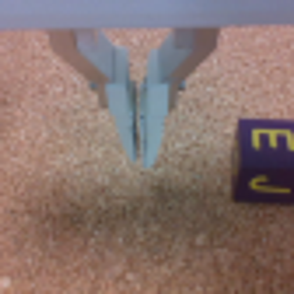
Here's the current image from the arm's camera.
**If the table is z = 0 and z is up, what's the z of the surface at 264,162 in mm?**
34

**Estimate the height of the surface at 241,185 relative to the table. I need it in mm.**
18

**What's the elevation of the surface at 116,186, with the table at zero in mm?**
0

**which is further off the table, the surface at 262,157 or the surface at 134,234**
surface at 262,157

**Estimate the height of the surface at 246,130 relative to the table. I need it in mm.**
35

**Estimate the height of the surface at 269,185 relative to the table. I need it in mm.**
20

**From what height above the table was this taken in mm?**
185

